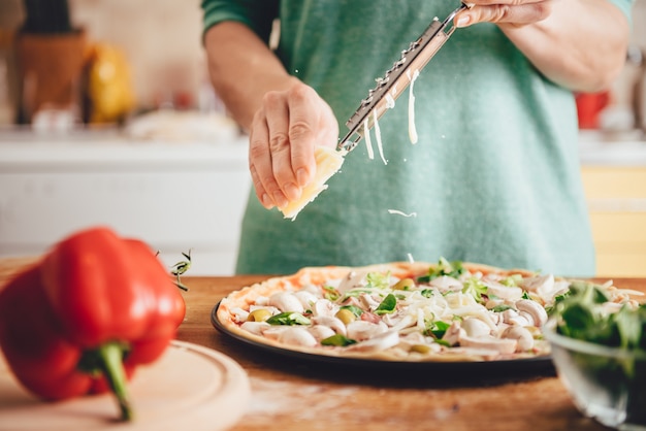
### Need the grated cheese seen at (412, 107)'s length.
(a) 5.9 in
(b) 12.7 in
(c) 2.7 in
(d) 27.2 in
(c) 2.7 in

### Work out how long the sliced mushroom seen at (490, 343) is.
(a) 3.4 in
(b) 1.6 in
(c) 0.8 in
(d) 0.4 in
(b) 1.6 in

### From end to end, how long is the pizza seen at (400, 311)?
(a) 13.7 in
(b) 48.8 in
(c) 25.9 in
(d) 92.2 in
(a) 13.7 in

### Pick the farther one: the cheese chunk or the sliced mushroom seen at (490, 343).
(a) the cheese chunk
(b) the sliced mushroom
(a) the cheese chunk

